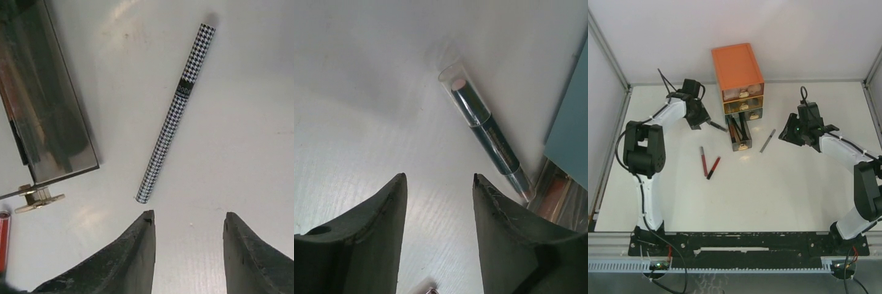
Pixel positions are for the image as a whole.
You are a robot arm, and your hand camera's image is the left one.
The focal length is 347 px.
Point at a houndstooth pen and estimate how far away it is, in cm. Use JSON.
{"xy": [174, 114], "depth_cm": 22.8}
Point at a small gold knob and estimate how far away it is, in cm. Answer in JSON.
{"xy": [38, 198], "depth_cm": 25.2}
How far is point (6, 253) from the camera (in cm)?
35.2
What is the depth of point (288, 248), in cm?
21.9
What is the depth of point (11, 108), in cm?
24.2
